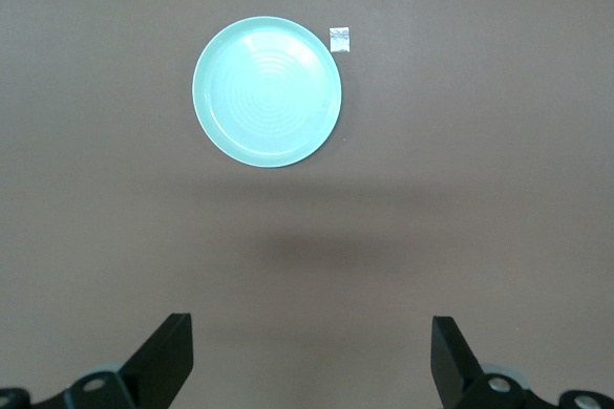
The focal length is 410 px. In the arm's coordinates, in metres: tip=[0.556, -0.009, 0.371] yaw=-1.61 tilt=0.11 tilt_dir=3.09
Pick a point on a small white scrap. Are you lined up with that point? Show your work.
Small white scrap: at (340, 39)
Spot straight below the gripper: (331, 163)
Error right in the picture ≈ 0.015 m
Error up in the picture ≈ 0.158 m
Picture right, in the arm's axes = (cos(yaw), sin(yaw)) = (cos(-1.61), sin(-1.61)) = (-0.039, -0.999)
Picture up, in the arm's axes = (-sin(yaw), cos(yaw)) = (0.999, -0.039)
Move = error right × picture right + error up × picture up = 0.015 × (-0.039, -0.999) + 0.158 × (0.999, -0.039) = (0.157, -0.021) m
Target = tip + move = (0.556, -0.009) + (0.157, -0.021) = (0.713, -0.030) m
Distance to move = √(0.157² + (-0.021)²) = 0.158 m
Lined up (within 0.02 m)? 0.158 ≥ 0.02, so no
